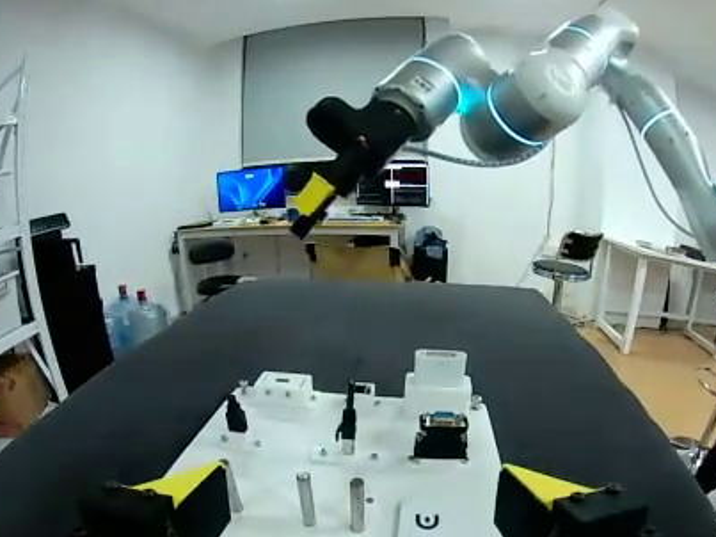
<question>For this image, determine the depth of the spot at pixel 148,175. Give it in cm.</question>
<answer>Roughly 234.2 cm from the viewpoint.</answer>
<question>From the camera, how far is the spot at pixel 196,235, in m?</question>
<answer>2.642 m.</answer>
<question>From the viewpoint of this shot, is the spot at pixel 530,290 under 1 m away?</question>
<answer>Yes</answer>
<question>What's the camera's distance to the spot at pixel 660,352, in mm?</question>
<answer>Maybe 2232 mm.</answer>
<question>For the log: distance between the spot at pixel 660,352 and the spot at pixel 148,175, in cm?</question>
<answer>About 412.2 cm apart.</answer>
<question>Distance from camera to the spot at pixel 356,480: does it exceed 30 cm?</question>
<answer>No</answer>
